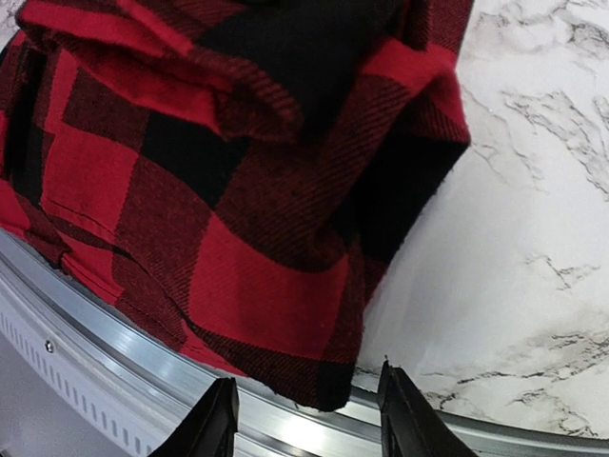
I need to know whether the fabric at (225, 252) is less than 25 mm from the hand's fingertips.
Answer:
No.
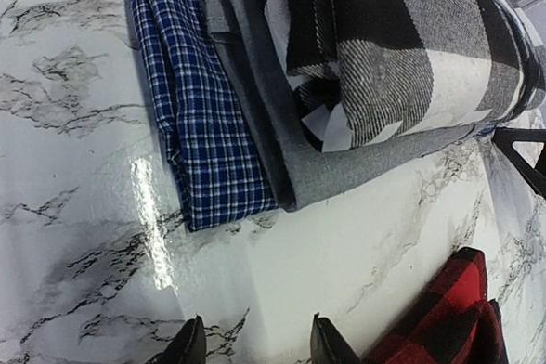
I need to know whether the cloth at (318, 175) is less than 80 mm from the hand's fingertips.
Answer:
Yes.
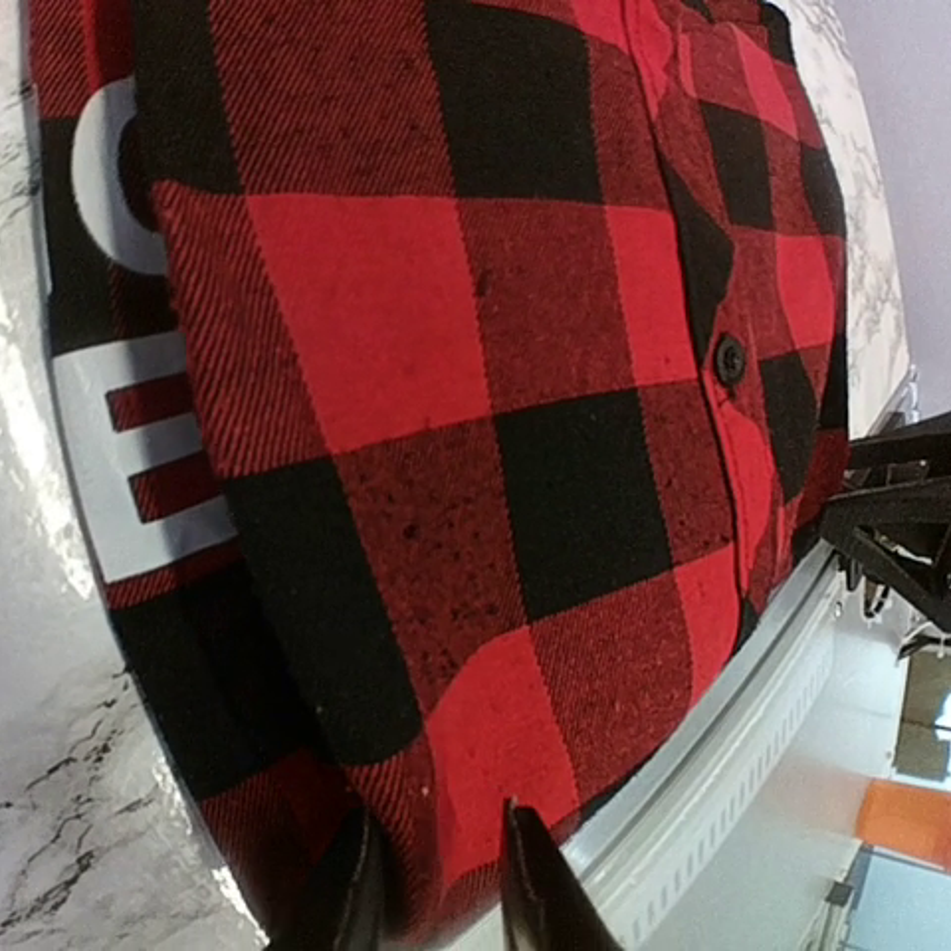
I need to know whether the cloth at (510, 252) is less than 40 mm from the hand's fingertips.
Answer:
No.
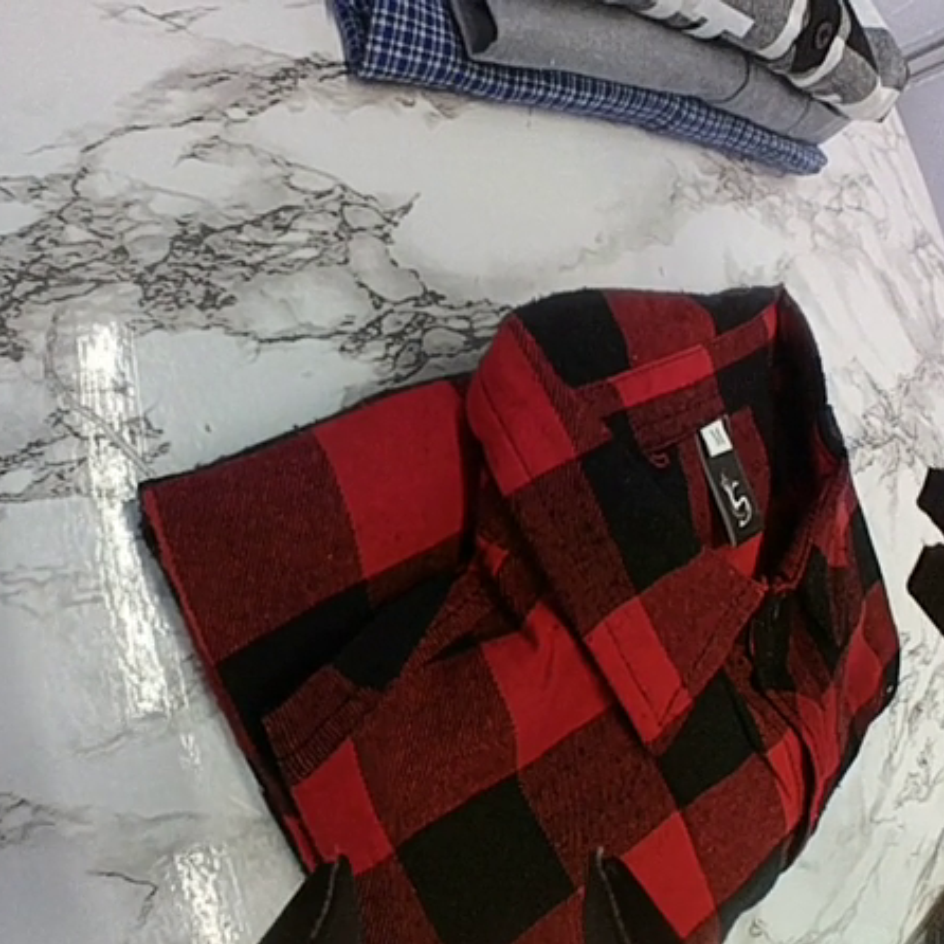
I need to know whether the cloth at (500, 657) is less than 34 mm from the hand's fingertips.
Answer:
No.
